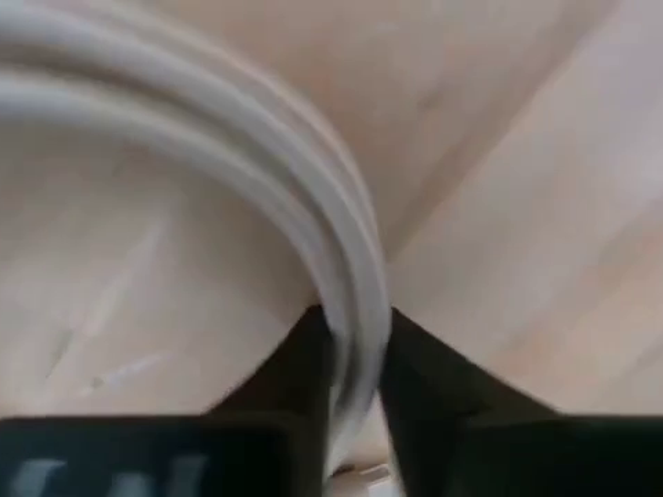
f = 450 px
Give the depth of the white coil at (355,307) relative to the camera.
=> Around 95 mm.
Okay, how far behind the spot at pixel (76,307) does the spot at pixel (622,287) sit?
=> Around 27 mm.
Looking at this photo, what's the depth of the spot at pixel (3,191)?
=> Around 76 mm.
